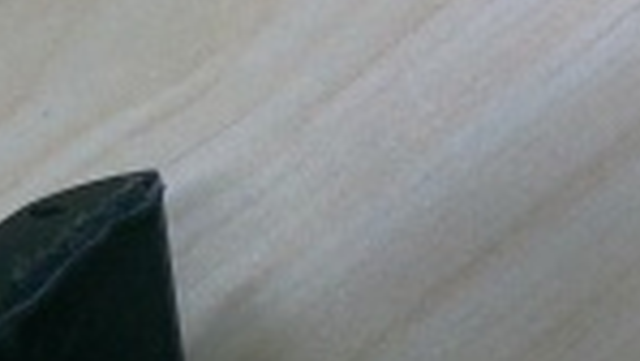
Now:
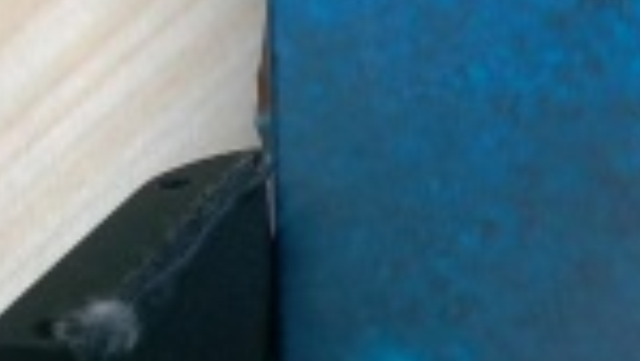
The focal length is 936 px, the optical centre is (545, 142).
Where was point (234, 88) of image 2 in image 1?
out of view
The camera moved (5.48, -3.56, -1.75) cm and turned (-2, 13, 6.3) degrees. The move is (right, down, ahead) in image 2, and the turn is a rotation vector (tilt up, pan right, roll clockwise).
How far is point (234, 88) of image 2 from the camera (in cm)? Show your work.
Match in image 1: out of view, so can't triangulate
Depth by eye ≈ 14.7 cm
